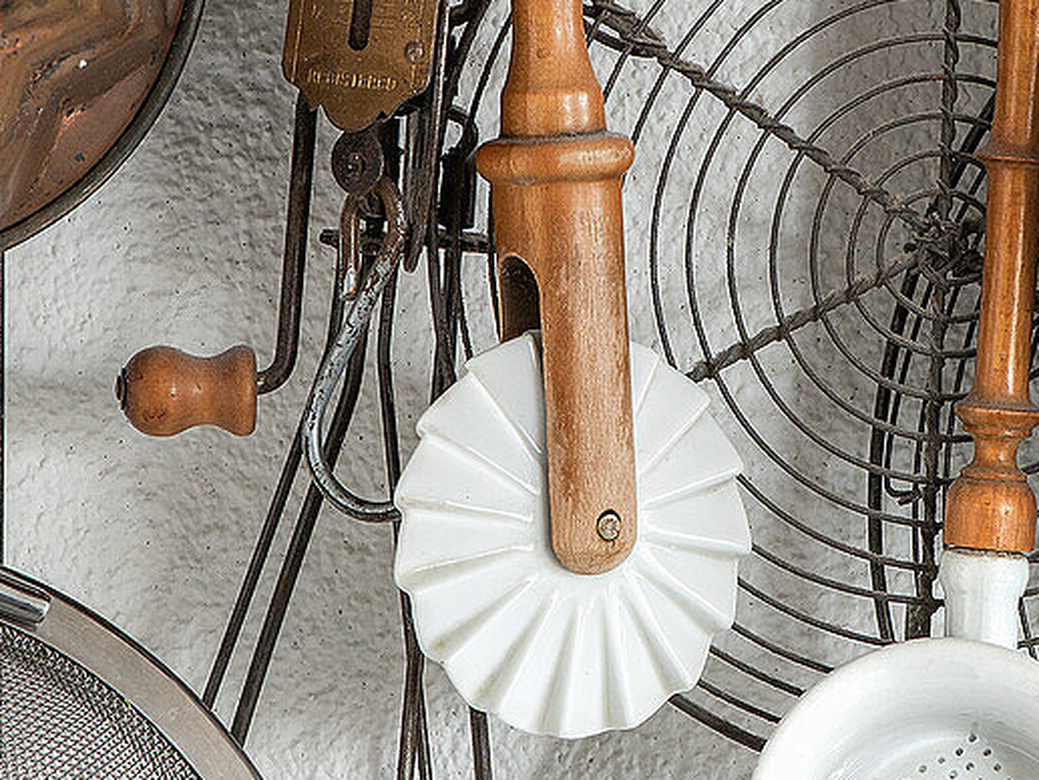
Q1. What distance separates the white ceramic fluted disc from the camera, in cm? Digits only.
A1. 51.6

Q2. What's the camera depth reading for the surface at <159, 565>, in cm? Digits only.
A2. 57.3

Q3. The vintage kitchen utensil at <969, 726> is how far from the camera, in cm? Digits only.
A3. 53.1

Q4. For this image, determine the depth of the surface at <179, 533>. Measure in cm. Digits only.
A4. 57.2

